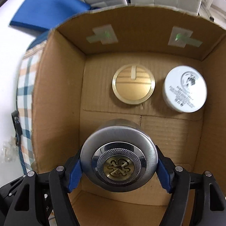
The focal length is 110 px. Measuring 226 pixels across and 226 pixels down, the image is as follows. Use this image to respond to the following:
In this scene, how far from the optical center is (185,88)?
0.407 ft

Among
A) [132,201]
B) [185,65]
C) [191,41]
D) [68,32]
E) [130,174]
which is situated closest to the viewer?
[130,174]

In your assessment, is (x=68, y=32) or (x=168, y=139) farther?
(x=168, y=139)

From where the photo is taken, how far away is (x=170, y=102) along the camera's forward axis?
13.3cm

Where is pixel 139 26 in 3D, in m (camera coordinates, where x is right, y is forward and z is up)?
(0.034, 0.113, 0.122)

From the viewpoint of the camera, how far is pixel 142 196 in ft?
0.590

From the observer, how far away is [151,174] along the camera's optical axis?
0.082 meters

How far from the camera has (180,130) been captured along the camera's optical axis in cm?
16.4

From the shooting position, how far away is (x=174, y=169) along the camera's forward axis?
0.067 metres

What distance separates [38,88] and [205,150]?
270mm

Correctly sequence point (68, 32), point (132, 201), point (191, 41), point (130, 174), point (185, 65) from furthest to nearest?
1. point (132, 201)
2. point (185, 65)
3. point (68, 32)
4. point (191, 41)
5. point (130, 174)

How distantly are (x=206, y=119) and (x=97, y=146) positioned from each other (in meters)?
0.183

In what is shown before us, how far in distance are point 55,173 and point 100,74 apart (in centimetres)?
18.2

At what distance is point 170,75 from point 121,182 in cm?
14.4

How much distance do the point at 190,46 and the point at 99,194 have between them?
35.8cm

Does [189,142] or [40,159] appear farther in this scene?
[189,142]

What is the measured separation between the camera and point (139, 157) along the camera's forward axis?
0.080 meters

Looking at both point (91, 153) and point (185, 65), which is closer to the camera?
point (91, 153)

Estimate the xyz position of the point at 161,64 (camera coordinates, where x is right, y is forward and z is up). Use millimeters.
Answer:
(86, 169, 89)

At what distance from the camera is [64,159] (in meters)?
0.170

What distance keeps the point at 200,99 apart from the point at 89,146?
0.507 feet

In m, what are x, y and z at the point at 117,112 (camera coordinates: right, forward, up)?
(0.007, 0.194, 0.000)

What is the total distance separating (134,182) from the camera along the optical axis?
0.269ft
